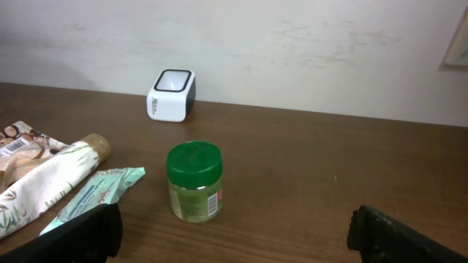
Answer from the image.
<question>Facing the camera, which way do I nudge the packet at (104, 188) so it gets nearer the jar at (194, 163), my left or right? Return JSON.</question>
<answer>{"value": "left"}</answer>
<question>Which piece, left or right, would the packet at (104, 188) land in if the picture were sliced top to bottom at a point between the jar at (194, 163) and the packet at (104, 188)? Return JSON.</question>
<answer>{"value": "left"}</answer>
